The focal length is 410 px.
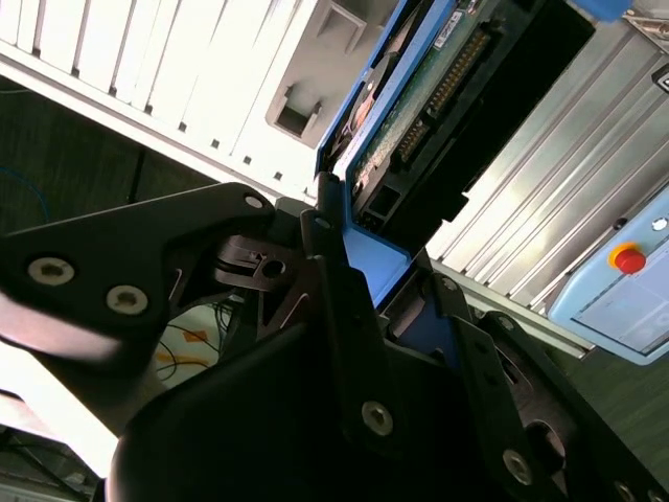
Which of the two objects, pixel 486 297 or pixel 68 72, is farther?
pixel 486 297

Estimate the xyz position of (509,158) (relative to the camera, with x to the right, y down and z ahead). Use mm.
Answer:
(202, -104, 474)

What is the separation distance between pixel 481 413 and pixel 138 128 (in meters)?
0.492

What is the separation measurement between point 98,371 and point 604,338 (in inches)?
26.01

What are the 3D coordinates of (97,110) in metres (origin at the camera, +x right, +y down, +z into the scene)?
(-0.262, -0.154, 0.456)

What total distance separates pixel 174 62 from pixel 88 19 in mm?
88

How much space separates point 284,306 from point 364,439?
0.164 ft

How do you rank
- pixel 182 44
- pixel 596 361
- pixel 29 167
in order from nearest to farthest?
pixel 182 44, pixel 29 167, pixel 596 361

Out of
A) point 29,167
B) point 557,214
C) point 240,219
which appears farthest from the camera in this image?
point 29,167

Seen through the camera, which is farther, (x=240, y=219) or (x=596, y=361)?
(x=596, y=361)

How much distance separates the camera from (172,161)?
1.335 m

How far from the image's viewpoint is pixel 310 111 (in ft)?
1.451

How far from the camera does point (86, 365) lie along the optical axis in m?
0.067

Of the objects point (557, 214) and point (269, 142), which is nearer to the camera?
point (269, 142)

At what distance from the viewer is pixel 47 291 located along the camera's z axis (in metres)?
0.065

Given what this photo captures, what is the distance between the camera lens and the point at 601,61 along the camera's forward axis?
1.369 feet

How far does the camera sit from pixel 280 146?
474 mm

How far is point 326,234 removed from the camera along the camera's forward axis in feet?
0.380

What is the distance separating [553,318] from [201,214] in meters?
0.563

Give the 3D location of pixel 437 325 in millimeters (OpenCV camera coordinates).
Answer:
(28, 21, 114)

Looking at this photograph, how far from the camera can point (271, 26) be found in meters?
0.409

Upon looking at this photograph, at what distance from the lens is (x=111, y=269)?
0.241 feet
